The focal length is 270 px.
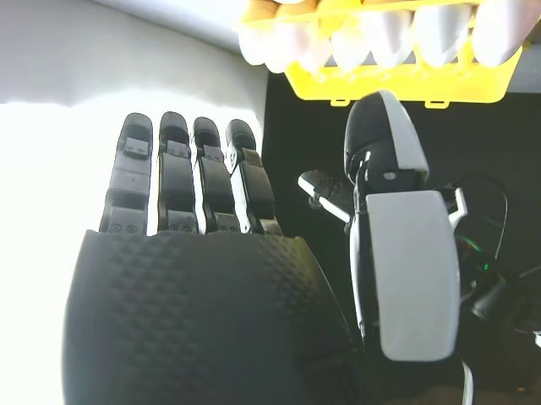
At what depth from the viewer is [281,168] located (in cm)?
59.1

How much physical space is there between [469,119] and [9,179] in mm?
791

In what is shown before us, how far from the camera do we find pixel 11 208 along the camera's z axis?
278mm

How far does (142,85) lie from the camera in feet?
1.20

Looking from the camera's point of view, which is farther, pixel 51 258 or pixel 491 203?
pixel 491 203

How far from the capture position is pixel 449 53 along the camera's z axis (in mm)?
217

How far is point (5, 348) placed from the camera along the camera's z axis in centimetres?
28.1

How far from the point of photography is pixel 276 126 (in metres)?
0.57

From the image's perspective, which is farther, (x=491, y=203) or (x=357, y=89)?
(x=491, y=203)

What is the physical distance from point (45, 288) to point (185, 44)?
39.0cm

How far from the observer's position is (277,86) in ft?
1.83

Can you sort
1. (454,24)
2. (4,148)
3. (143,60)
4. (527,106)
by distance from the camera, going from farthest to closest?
(527,106) → (143,60) → (4,148) → (454,24)

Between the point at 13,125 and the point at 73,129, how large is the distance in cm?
5.4

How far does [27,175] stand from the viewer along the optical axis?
0.28 metres

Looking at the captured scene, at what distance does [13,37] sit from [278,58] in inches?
11.03

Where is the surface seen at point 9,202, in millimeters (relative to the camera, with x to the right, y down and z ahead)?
(-285, -9, 276)

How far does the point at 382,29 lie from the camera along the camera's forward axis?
221mm

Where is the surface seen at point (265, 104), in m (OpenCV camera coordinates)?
(-0.015, -0.216, 0.544)

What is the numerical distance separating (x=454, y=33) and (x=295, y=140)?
40.7 cm

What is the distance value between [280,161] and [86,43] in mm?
379

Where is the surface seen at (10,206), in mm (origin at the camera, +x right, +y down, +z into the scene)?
(-285, -4, 277)

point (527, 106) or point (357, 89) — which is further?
point (527, 106)

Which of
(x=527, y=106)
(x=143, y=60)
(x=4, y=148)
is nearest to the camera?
(x=4, y=148)
